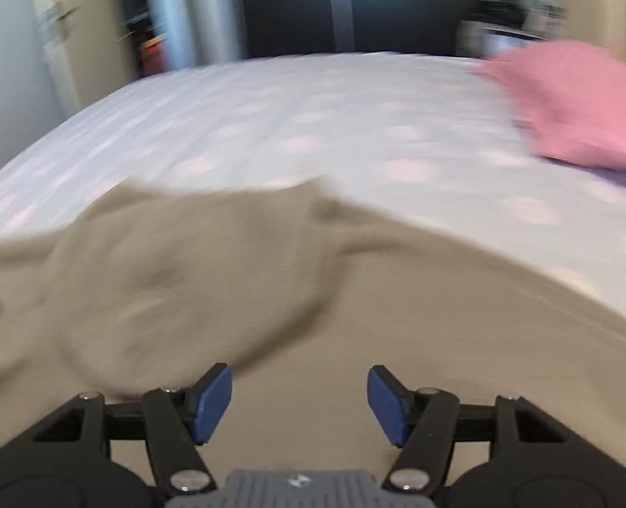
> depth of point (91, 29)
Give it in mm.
Point (91, 29) sits about 1765 millimetres away.
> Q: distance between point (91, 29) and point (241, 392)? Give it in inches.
Somewhere around 101.8 inches.
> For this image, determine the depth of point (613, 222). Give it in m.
Estimated at 0.383 metres.
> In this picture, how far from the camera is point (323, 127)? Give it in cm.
Estimated at 65.0 centimetres.
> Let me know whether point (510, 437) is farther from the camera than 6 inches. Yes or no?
No.
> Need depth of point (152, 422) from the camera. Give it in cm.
I'd say 7.2 centimetres.
